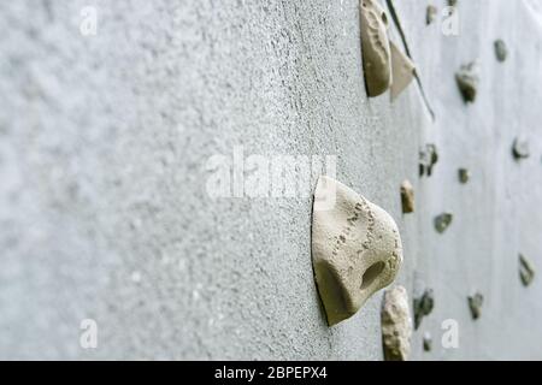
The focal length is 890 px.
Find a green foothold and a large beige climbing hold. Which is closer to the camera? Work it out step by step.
Green foothold: pixel (423, 307), depth ≈ 215.9 cm
Large beige climbing hold: pixel (351, 249), depth ≈ 99.9 cm
Compare the depths: 99.9 < 215.9
Answer: large beige climbing hold
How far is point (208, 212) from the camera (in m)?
0.732
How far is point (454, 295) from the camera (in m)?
2.569
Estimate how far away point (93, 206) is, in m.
0.634
